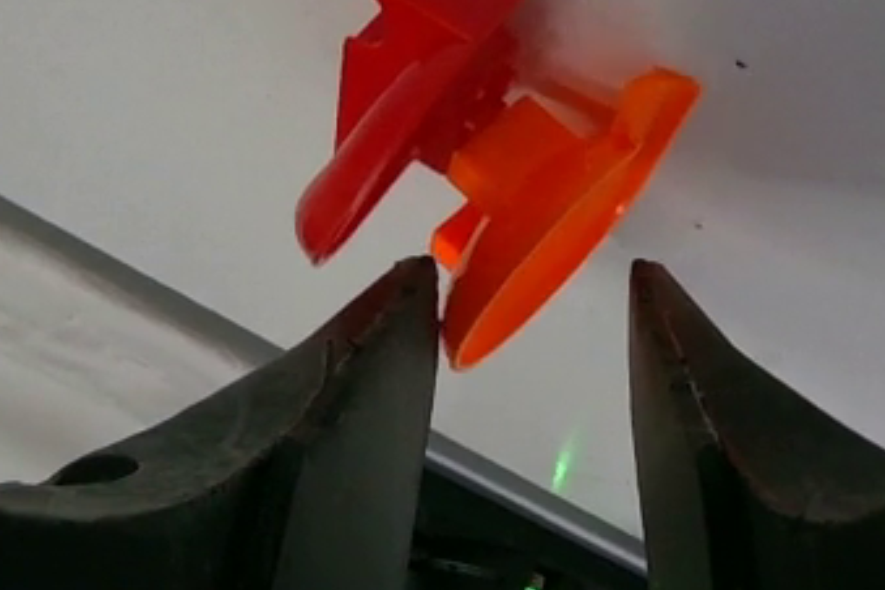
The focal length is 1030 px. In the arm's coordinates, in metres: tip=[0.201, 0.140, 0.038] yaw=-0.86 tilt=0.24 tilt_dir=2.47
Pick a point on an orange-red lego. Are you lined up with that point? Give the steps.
Orange-red lego: pixel (494, 134)
Spot straight below the gripper: (529, 281)
Offset right in the picture ≈ -0.008 m
Offset up in the picture ≈ 0.016 m
Picture right, in the arm's axes = (cos(yaw), sin(yaw)) = (cos(-0.86), sin(-0.86)) = (0.652, -0.758)
Picture up, in the arm's axes = (-sin(yaw), cos(yaw)) = (0.758, 0.652)
Move = offset right * picture right + offset up * picture up = -0.008 * (0.652, -0.758) + 0.016 * (0.758, 0.652) = (0.007, 0.016) m
Target = tip + move = (0.201, 0.140) + (0.007, 0.016) = (0.208, 0.156) m
Length of the move = sqrt(0.007^2 + 0.016^2) = 0.017 m
Lined up (within 0.02 m)? 0.017 < 0.02, so yes
